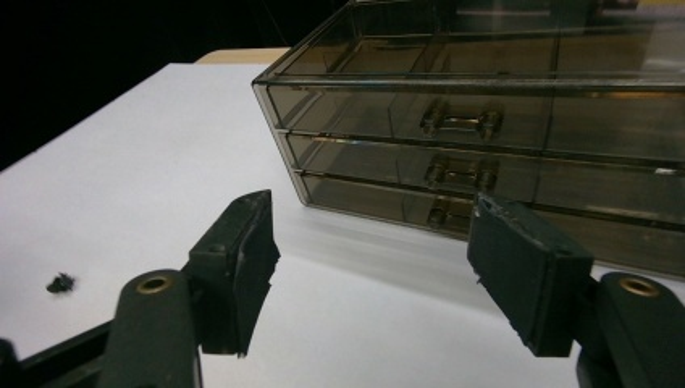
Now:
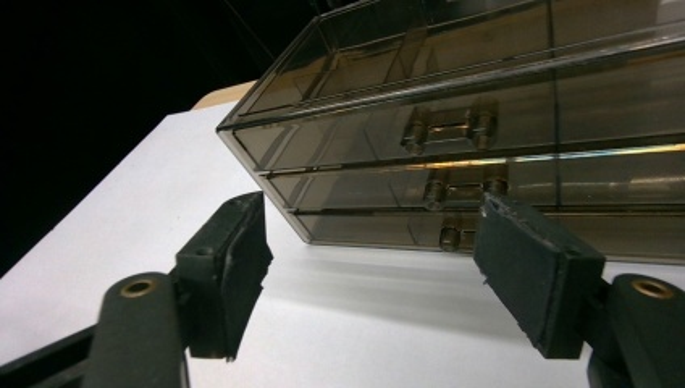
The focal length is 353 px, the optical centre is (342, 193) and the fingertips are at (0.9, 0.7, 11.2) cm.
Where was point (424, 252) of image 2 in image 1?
[411, 228]
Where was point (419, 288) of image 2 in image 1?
[401, 257]
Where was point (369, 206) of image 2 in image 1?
[371, 177]
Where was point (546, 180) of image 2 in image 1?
[529, 179]
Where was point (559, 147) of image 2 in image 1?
[545, 153]
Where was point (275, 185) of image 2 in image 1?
[291, 143]
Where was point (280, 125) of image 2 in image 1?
[307, 89]
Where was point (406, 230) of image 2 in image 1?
[399, 205]
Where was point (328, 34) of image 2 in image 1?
[358, 20]
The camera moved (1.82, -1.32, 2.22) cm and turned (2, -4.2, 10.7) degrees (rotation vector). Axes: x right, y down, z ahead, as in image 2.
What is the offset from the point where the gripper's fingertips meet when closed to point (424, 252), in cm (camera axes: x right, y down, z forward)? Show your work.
In image 1: (411, 228)
Lens distortion: small
With the camera's turn undone = (411, 228) rotated by (-2, 4.2, -10.7) degrees = (445, 225)
Parallax in y = 225 - 252 = -27 px
Pixels from centre = 225 - 193 = 32 px
Depth = (focal length * move down - pixels from centre * move ahead) / parallax = (353 * (-1.32) - 32 * 2.22) / (-27) = (-465.96 - 71.04) / (-27) = -537 / (-27) = 19.9 cm
Right of the camera = (x - centre x) * depth / focal length = (424 - 342) * 19.9 / 353 = 4.6 cm
Down from the camera = (y - centre y) * depth / focal length = (252 - 193) * 19.9 / 353 = 3.3 cm
Offset = (right, down, depth) - fingertips = (4.6, 3.3, 19.9) - (0.9, 0.7, 11.2) = (3.7, 2.6, 8.7) cm
Is that point where the fingertips would close? no
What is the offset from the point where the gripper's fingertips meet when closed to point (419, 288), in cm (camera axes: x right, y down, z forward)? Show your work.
In image 1: (401, 257)
Lens distortion: small
With the camera's turn undone = (401, 257) rotated by (-2, 4.2, -10.7) degrees = (441, 256)
Parallax in y = 256 - 288 = -32 px
Pixels from centre = 256 - 193 = 63 px
Depth = (focal length * move down - pixels from centre * move ahead) / parallax = (353 * (-1.32) - 63 * 2.22) / (-32) = (-465.96 - 139.86) / (-32) = -605.82 / (-32) = 18.9 cm
Right of the camera = (x - centre x) * depth / focal length = (419 - 342) * 18.9 / 353 = 4.1 cm
Down from the camera = (y - centre y) * depth / focal length = (288 - 193) * 18.9 / 353 = 5.1 cm
Offset = (right, down, depth) - fingertips = (4.1, 5.1, 18.9) - (0.9, 0.7, 11.2) = (3.2, 4.4, 7.7) cm
Is that point where the fingertips would close? no
